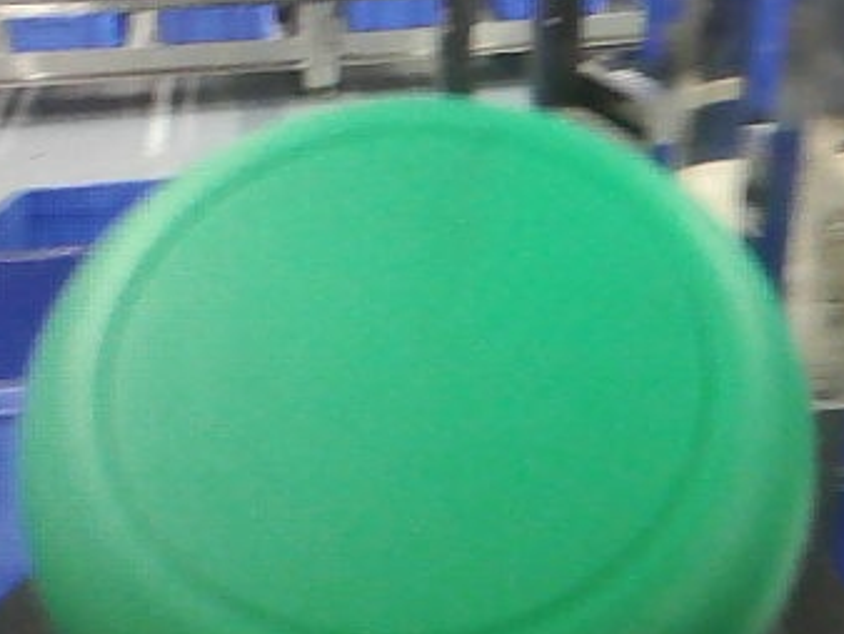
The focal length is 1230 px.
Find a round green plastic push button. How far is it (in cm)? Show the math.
Pixel: (423, 458)
Edge pixels: (21, 484), (811, 437)
Apparent span = sqrt((811 - 21)**2 + (484 - 437)**2) = 791 px
True span ~ 4.7 cm
Depth = focal length * true span / apparent span = 1230 * 4.7 / 791 = 7.3 cm
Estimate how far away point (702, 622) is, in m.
0.07
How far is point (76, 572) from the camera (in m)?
0.07
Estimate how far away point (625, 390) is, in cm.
7.3
